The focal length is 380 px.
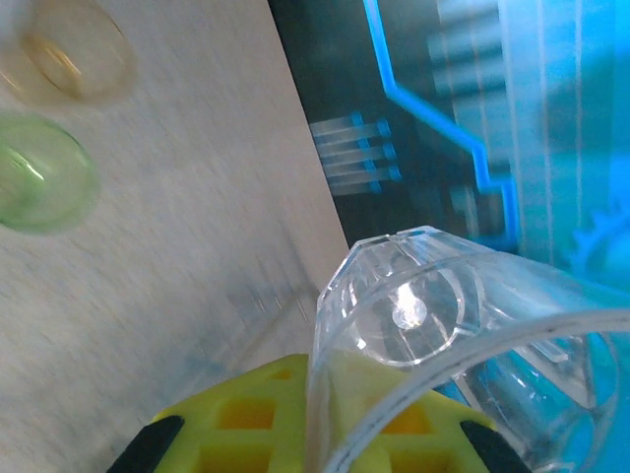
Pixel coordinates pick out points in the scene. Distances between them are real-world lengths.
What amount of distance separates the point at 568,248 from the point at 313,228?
38.2 cm

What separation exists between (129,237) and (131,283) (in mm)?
45

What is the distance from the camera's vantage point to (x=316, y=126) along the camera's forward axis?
62.9cm

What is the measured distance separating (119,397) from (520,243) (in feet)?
1.846

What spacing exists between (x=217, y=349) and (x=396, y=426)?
0.431 meters

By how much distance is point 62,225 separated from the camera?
0.326 meters

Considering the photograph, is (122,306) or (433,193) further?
(433,193)

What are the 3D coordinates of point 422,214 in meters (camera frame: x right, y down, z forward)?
(0.177, -0.035, 0.629)

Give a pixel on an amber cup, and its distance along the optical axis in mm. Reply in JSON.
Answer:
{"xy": [74, 50], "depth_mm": 333}

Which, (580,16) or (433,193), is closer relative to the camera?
(580,16)

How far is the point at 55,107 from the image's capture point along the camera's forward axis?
322mm

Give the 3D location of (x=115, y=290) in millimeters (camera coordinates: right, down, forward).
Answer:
(-190, 52, 363)

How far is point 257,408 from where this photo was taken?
7.1cm

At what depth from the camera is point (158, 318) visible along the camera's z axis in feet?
1.318

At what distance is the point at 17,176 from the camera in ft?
0.981

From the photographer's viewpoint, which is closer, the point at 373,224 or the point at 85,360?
the point at 85,360

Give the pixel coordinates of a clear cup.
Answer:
(443, 326)

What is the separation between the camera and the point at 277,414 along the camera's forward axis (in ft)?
0.221

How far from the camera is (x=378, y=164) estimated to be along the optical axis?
616mm
